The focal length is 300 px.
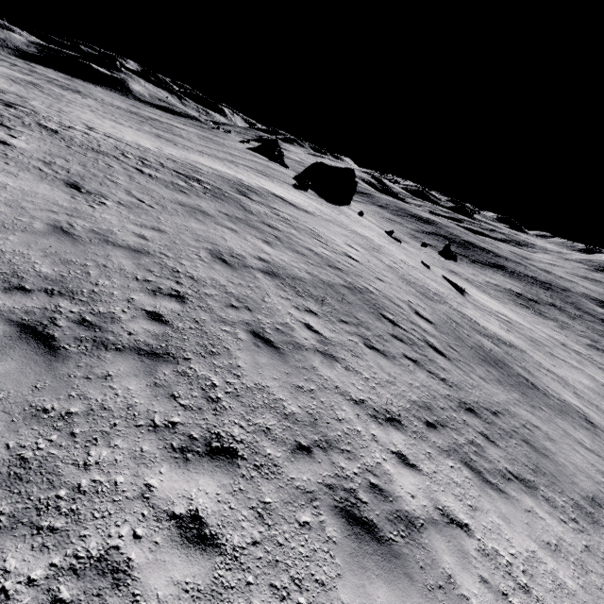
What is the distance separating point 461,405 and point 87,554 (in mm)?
9607

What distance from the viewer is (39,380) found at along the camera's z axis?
4.26m

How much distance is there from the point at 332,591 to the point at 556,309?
81.0 metres

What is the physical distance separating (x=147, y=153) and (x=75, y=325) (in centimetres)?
2066

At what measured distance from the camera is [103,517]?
326cm

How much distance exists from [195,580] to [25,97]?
4347 centimetres

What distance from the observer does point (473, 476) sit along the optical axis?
675cm

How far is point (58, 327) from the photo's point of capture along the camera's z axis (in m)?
5.17

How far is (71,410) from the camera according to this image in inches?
161

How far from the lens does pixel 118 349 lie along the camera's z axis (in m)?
5.25

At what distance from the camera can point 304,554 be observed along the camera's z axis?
3770 millimetres

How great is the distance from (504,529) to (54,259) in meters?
10.7

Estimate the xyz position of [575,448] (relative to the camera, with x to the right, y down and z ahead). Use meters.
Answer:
(10.06, 5.41, 11.12)

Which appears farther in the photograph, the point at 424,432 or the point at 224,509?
the point at 424,432

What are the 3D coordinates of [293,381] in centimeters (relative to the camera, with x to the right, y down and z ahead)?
(-17, 170, 643)

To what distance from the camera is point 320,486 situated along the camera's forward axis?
464cm

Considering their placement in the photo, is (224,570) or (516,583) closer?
(224,570)

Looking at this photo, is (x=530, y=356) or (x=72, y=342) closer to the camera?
(x=72, y=342)

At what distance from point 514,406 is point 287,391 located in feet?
34.5

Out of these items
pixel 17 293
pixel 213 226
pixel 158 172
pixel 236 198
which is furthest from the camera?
pixel 236 198

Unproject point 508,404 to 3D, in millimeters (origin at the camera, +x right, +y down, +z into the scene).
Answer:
(7890, 3918, 11555)

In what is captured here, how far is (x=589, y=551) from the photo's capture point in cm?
664

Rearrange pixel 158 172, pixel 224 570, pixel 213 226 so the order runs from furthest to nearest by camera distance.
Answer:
pixel 158 172 > pixel 213 226 > pixel 224 570
